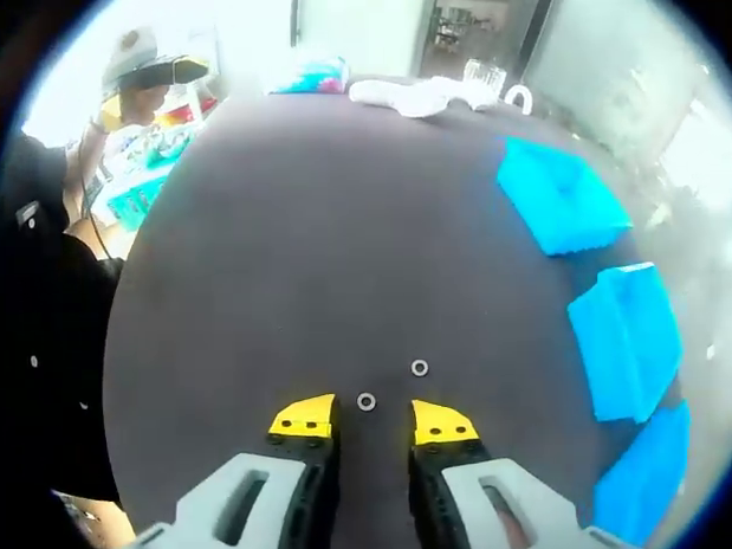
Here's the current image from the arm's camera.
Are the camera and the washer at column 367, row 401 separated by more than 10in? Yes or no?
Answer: no
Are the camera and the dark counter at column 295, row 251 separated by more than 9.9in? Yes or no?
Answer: no
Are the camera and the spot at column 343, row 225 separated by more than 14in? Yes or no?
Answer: no
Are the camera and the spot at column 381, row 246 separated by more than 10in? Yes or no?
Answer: no
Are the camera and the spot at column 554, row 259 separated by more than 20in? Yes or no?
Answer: no
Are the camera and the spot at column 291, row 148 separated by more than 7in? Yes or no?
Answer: yes
